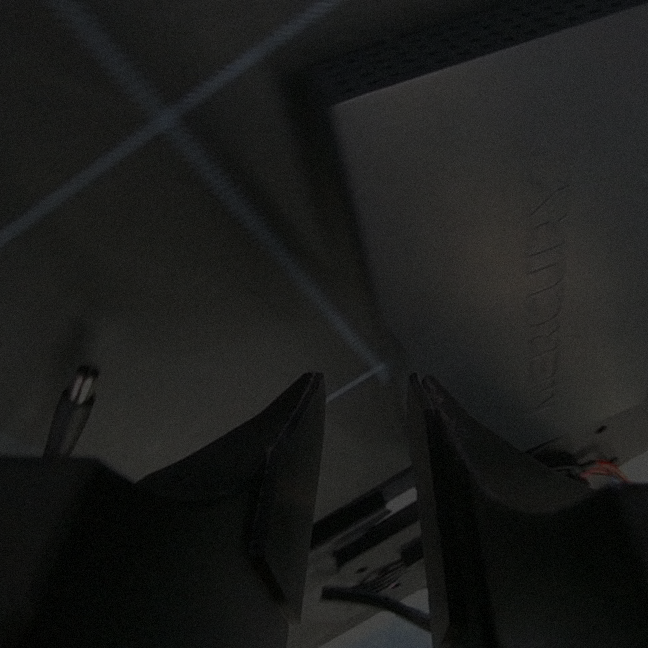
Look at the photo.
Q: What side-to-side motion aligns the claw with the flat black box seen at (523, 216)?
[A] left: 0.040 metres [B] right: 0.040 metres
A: B
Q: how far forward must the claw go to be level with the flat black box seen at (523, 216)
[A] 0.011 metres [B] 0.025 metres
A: B
